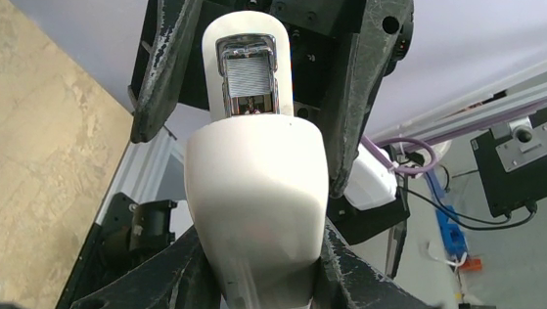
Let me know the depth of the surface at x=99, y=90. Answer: about 76.0cm
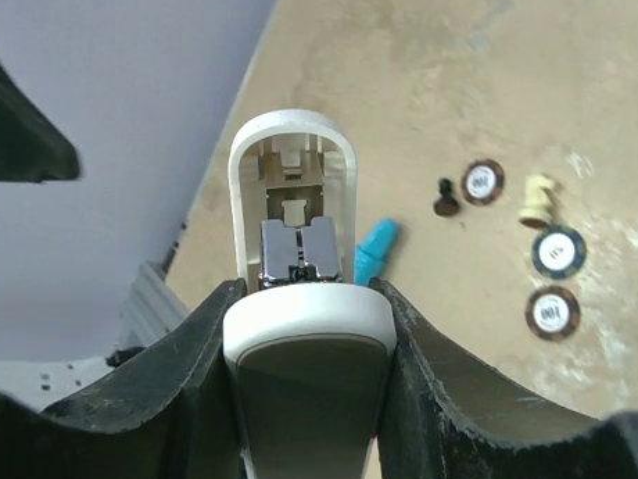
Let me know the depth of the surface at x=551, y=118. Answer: about 46.7cm
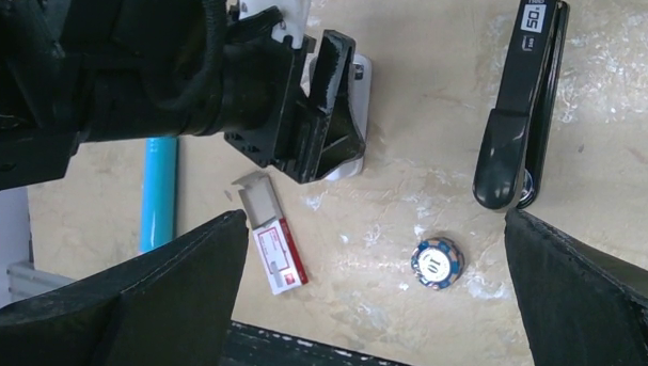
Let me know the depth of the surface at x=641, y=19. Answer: about 27.7cm
